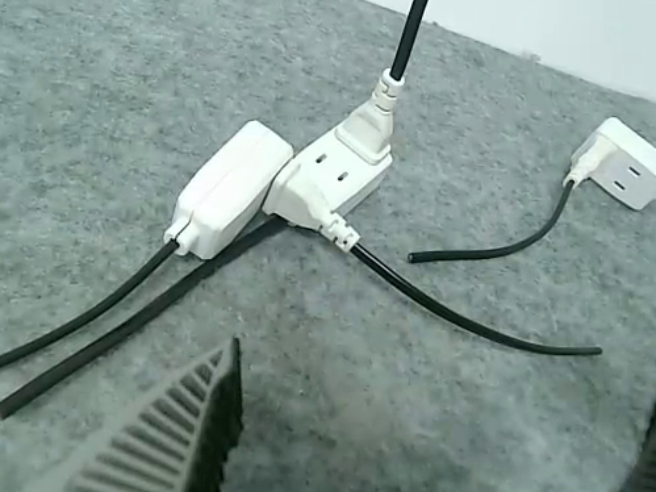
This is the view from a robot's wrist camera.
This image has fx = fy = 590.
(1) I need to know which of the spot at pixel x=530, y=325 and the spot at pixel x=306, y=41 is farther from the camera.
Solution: The spot at pixel x=306, y=41.
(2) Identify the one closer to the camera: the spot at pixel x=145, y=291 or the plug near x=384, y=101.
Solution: The spot at pixel x=145, y=291.
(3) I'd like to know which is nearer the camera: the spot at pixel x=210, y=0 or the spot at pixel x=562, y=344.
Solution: The spot at pixel x=562, y=344.
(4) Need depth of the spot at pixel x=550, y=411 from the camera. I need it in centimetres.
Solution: 23.5 cm.
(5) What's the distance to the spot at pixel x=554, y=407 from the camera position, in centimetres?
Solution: 23.6 cm.
